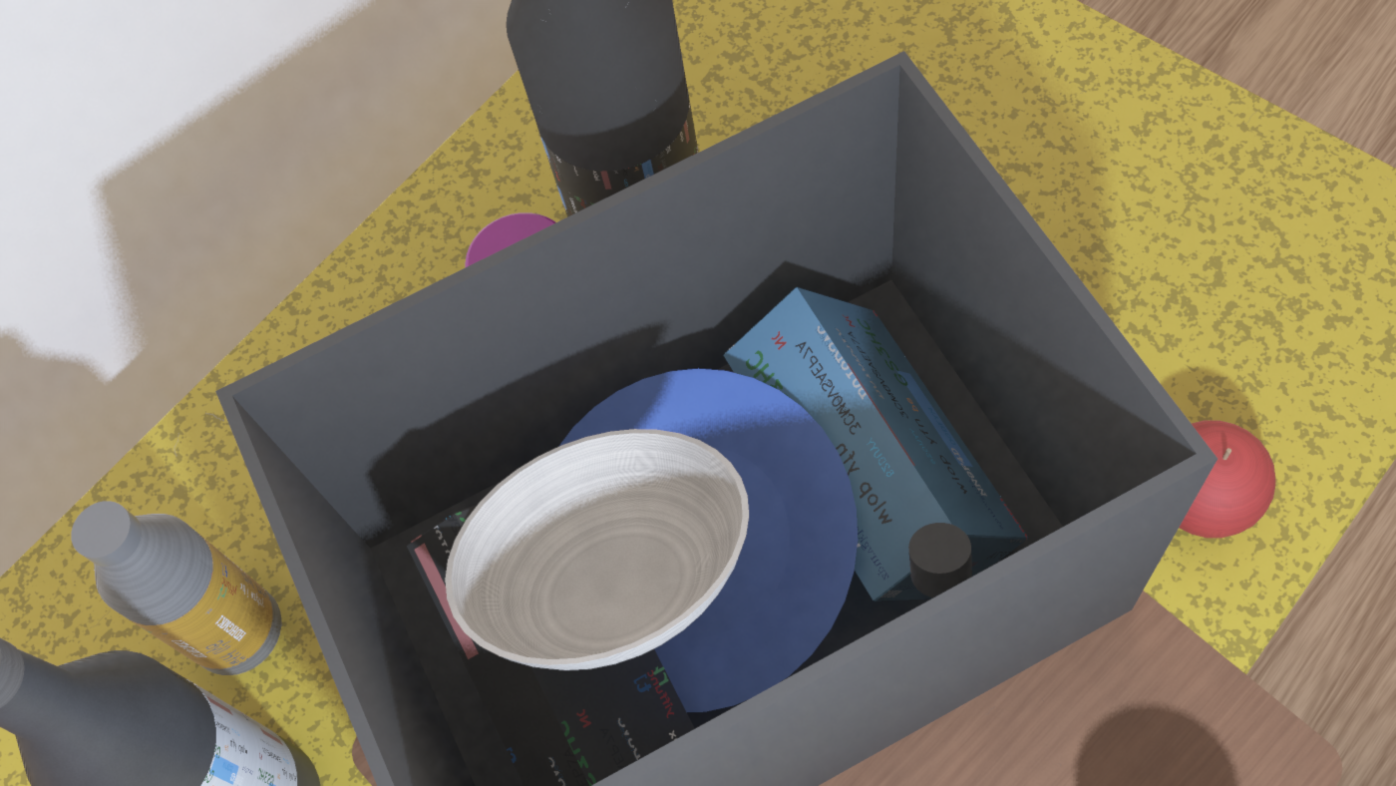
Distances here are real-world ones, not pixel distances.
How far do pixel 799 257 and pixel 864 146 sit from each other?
0.090 metres

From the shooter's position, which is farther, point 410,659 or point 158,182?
point 158,182

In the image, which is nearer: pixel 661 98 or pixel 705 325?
pixel 661 98

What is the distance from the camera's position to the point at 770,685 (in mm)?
759

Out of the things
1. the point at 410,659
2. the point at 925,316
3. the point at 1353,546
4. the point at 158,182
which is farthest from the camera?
the point at 1353,546

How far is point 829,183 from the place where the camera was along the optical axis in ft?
2.602

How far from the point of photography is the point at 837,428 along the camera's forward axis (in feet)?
2.571

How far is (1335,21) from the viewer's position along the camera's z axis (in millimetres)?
2060

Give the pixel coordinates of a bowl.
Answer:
[598,550]

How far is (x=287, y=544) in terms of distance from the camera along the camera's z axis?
65.2 centimetres

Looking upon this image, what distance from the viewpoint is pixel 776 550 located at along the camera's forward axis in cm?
79.3

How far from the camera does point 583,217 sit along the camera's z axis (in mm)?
712

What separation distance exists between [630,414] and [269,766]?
26.9 centimetres

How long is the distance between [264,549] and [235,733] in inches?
7.72

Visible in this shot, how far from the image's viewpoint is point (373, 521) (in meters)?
0.856

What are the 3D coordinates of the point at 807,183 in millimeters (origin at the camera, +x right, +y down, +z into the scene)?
(59, -113, 782)

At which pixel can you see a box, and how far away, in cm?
[877, 435], 76.9 cm

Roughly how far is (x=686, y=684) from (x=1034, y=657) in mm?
193

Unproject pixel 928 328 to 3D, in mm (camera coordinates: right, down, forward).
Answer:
(144, -40, 903)
